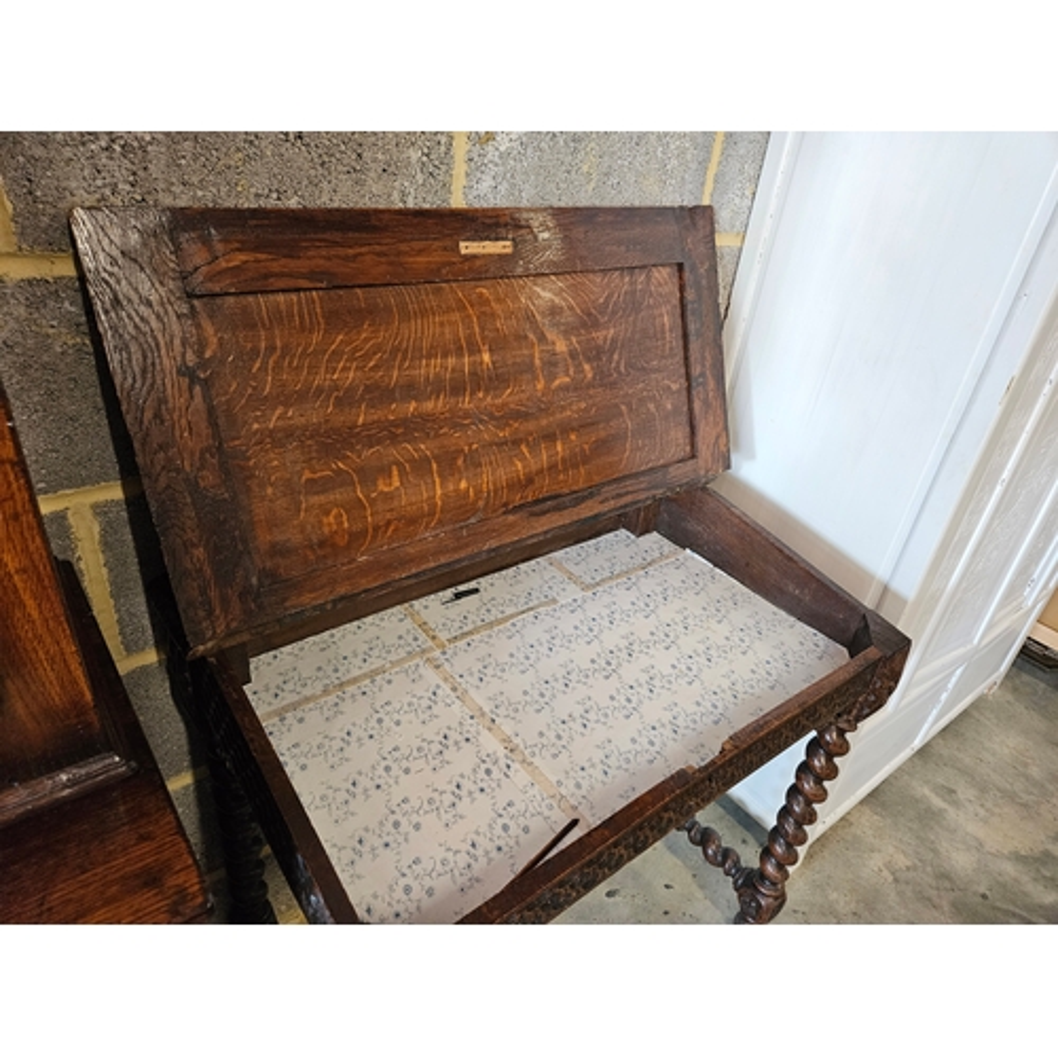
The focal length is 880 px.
Question: Find the depth of the open slant desk lid.
(A) 2.383 m
(B) 1.030 m
(C) 3.625 m
(D) 1.567 m
Answer: B

Question: Find the depth of the antique wooden desk.
(A) 1.107 m
(B) 2.398 m
Answer: A

Question: Find the depth of point [1008, 254].
(A) 1.202 m
(B) 1.988 m
Answer: A

Question: Find the depth of point [942, 231].
(A) 0.281 m
(B) 0.595 m
(C) 0.133 m
(D) 1.257 m
Answer: D

